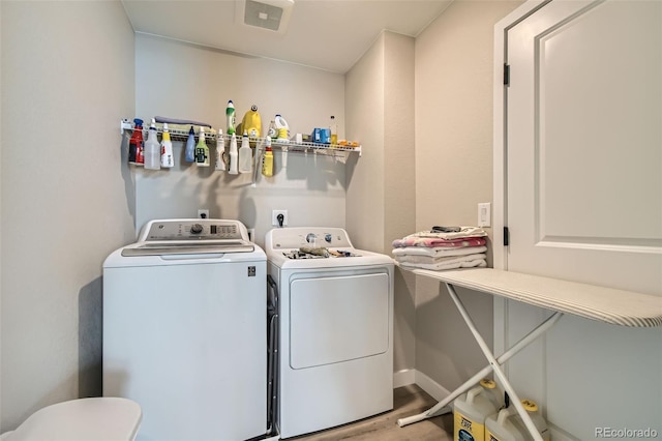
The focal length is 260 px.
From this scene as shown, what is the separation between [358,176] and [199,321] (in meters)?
1.49

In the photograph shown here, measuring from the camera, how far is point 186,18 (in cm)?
171

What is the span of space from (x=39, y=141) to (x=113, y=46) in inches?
36.0

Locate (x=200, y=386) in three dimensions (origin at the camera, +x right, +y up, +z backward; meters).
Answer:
(-0.61, -0.78, -1.24)

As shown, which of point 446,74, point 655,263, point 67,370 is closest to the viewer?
point 655,263

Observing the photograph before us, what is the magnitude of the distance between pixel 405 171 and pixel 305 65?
4.19 ft

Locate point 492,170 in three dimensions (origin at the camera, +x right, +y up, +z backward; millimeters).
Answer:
(838, 260, -1369)

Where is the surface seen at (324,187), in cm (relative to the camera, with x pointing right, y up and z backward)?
(-6, 28, -229)

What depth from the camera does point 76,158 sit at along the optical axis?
111cm

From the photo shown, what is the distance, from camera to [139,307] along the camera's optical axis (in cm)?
116

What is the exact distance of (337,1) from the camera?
62.1 inches

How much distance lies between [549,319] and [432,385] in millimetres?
1066

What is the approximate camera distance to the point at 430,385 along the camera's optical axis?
1.74 meters

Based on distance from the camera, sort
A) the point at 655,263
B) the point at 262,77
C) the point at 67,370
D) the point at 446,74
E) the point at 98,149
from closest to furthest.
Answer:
the point at 655,263
the point at 67,370
the point at 98,149
the point at 446,74
the point at 262,77

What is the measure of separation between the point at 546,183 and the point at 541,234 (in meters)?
0.22

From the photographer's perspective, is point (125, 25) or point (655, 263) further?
point (125, 25)

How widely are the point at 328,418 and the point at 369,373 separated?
12.6 inches

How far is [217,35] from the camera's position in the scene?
1.87 metres

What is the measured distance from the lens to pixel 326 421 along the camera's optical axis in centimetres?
144

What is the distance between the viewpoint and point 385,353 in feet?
5.16

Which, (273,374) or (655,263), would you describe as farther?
(273,374)

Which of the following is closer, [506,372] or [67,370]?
[67,370]

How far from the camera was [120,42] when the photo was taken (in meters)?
1.57
